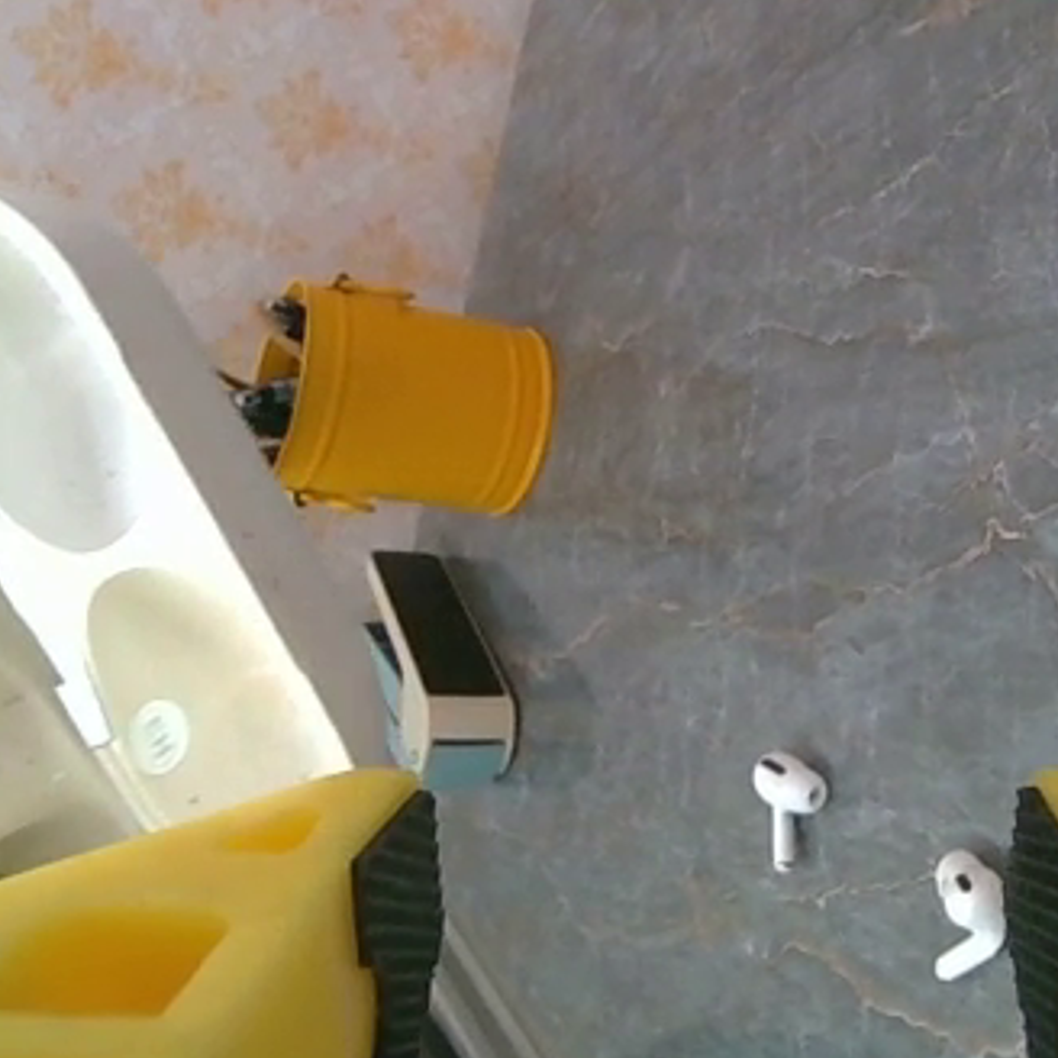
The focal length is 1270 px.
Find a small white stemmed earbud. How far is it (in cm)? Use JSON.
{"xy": [969, 888], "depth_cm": 30.6}
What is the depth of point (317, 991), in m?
0.069
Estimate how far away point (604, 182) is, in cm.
58.3
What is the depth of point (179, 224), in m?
0.703
